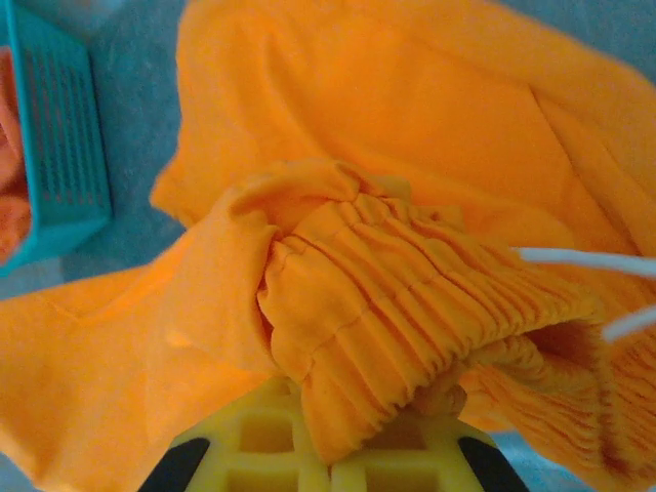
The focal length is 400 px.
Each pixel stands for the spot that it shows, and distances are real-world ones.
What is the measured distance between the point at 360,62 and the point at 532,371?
25.8 cm

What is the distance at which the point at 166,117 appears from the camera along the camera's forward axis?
1.548 ft

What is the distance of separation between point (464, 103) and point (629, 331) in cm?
15.5

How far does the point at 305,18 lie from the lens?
0.311 metres

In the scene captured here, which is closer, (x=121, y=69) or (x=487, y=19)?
(x=487, y=19)

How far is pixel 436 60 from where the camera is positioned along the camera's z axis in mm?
258

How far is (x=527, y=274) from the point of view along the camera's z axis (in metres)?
0.080

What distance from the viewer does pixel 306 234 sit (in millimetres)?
83

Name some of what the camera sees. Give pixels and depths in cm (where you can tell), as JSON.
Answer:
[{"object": "gathered elastic waistband", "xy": [410, 296], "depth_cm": 7.1}, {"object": "white drawstring", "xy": [585, 261]}]

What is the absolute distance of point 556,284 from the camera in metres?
0.080

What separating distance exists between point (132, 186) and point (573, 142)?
50.6 cm

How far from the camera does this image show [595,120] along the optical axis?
0.206 meters

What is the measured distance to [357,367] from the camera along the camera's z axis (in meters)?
0.065

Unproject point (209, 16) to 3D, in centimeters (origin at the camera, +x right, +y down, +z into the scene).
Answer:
(-11.4, -21.0, 37.0)

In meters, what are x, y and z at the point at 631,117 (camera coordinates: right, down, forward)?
(0.148, -0.062, 0.195)

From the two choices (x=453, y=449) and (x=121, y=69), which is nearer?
(x=453, y=449)

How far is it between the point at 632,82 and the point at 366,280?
20.4cm

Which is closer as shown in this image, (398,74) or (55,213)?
(398,74)
